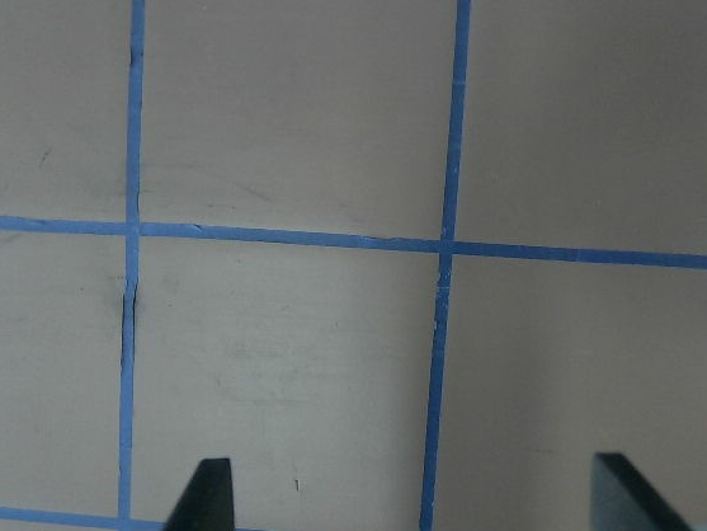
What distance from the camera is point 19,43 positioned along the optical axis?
44.3 cm

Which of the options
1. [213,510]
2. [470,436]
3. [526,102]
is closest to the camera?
[213,510]

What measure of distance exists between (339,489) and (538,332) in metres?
0.197

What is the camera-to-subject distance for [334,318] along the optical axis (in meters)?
0.450

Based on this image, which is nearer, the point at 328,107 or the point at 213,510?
the point at 213,510

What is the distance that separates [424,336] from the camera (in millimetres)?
448

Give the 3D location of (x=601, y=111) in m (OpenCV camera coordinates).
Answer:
(0.181, -0.113, 0.424)

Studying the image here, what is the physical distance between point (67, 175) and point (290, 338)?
210mm

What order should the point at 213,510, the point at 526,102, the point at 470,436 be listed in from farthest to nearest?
the point at 470,436, the point at 526,102, the point at 213,510

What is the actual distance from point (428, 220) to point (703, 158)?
20.5 centimetres

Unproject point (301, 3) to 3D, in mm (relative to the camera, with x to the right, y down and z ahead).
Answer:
(-38, -193, 428)

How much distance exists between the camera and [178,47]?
43.7cm

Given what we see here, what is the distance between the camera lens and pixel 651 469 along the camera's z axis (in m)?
0.448

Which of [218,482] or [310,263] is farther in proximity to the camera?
[310,263]

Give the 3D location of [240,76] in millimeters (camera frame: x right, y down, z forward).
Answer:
(-84, -140, 436)

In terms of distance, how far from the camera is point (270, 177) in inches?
17.41

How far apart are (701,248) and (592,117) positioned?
12.7cm

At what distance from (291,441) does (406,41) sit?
31.6cm

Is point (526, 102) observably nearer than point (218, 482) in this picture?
No

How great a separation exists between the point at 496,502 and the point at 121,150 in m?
0.396

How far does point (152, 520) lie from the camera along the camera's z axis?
47.5 centimetres

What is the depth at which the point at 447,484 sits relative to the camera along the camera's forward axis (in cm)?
45.9

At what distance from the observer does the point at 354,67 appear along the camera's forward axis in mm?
431
